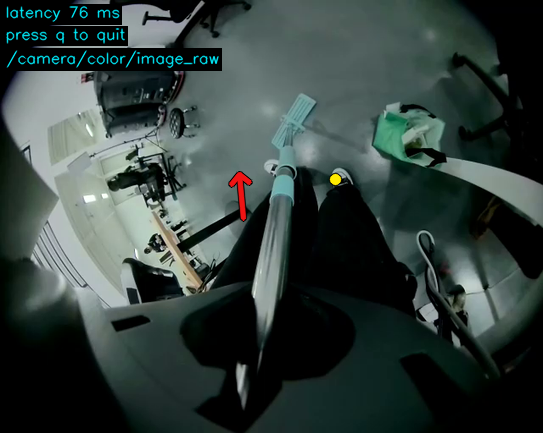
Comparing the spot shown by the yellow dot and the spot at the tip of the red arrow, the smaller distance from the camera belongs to the spot shown by the yellow dot.
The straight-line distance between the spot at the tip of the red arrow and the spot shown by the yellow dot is 807 millimetres.
